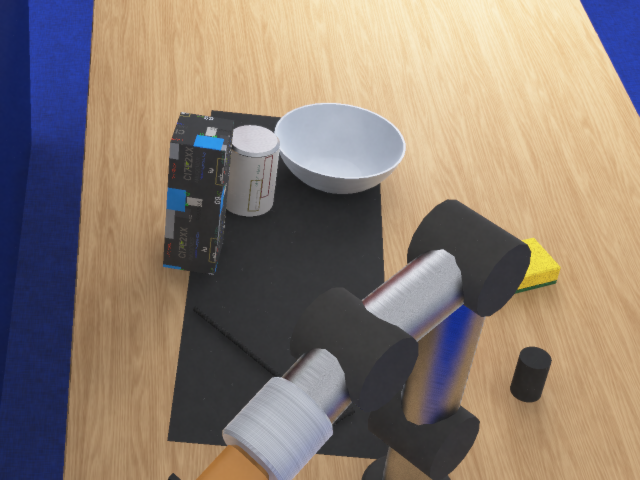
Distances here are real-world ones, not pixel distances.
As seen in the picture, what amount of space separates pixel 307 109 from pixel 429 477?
2.419ft

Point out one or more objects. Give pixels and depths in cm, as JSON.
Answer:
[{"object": "can", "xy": [252, 171], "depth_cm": 180.0}, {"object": "cylinder", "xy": [530, 374], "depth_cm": 160.3}]

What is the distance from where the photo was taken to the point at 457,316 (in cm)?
126.6

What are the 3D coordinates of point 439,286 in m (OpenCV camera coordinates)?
(0.109, 0.042, 1.213)

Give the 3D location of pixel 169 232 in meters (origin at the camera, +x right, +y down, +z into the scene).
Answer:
(-0.194, -0.010, 1.711)

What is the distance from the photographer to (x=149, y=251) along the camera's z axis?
1771mm

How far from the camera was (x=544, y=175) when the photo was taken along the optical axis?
2.021m

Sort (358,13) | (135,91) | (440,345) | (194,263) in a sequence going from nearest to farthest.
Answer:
(440,345), (194,263), (135,91), (358,13)

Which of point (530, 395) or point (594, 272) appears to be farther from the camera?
point (594, 272)

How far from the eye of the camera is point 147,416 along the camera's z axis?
1.539m

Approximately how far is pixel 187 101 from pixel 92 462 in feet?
2.463

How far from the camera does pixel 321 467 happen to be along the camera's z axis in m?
1.509

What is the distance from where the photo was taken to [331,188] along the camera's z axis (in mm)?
1870

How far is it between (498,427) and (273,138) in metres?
0.509

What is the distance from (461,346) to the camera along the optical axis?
1.291 m

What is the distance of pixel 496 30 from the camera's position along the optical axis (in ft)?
7.745

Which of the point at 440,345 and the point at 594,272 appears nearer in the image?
the point at 440,345

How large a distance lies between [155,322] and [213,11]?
803 mm
